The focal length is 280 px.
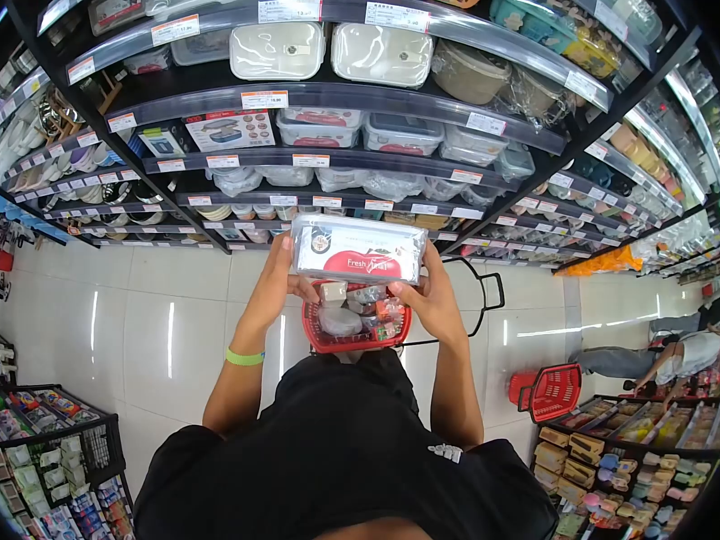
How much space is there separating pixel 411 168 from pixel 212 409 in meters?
0.708

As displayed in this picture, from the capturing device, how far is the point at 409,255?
1.146 ft

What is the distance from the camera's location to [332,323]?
1.177 m

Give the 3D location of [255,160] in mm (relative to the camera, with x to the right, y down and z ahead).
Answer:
(-291, -307, 693)

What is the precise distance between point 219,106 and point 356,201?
54.9cm

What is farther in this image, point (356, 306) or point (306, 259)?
point (356, 306)

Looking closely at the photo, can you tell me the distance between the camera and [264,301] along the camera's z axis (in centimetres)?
35.1

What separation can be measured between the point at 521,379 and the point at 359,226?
1.810 metres

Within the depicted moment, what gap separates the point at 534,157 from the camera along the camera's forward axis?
671 mm

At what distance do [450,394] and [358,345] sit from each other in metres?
0.891

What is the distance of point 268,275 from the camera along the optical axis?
359mm

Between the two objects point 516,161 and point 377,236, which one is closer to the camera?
point 377,236

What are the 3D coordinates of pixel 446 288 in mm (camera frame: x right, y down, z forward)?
(119, 26, 369)

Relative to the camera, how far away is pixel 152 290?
4.773ft

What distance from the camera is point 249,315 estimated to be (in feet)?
1.161

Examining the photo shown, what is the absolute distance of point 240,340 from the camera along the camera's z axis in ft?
1.151

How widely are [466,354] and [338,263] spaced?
22.7 centimetres

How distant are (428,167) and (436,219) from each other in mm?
461

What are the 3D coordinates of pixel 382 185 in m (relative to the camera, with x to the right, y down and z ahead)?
(0.069, -0.258, 0.821)

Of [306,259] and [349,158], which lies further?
[349,158]

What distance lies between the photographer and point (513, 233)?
1282 mm

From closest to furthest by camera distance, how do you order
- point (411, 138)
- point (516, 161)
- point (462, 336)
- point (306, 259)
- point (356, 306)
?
point (306, 259), point (462, 336), point (411, 138), point (516, 161), point (356, 306)

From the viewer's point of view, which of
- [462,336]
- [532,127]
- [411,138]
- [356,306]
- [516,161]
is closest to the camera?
[462,336]
